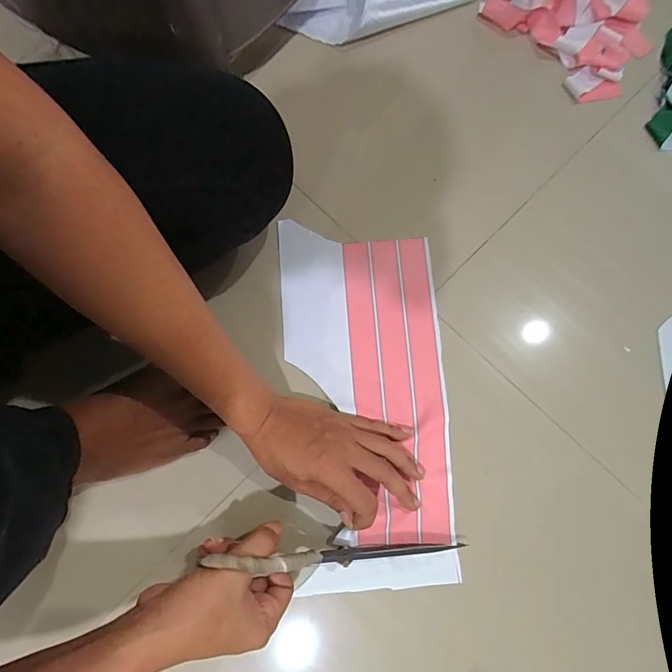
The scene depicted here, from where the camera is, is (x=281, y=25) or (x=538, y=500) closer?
(x=538, y=500)

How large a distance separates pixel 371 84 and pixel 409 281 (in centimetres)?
34.1

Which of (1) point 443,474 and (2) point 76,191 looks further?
(1) point 443,474

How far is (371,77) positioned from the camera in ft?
2.045

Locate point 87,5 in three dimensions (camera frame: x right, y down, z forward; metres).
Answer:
(-0.245, -0.321, 0.443)

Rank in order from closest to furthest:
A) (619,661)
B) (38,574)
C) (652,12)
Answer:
(619,661)
(38,574)
(652,12)

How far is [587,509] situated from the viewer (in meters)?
0.394

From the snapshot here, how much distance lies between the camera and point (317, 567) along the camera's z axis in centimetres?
38.6

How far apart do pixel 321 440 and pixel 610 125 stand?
0.514m

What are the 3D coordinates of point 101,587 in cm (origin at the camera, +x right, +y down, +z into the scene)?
(-23.2, 25.1, 38.7)

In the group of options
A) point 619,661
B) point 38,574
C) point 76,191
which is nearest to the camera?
point 76,191

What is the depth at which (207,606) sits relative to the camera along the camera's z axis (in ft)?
0.957

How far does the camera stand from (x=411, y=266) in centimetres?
48.1

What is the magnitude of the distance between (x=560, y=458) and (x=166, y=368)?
15.44 inches

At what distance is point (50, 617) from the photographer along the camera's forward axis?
373mm

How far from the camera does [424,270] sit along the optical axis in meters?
0.479

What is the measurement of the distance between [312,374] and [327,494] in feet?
0.428

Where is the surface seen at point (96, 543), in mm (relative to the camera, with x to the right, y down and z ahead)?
(-245, 214, 404)

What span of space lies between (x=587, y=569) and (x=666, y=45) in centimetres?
64.4

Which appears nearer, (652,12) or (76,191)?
(76,191)

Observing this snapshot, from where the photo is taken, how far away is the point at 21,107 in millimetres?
226

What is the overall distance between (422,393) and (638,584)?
0.281 metres

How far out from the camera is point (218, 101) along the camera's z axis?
435 millimetres
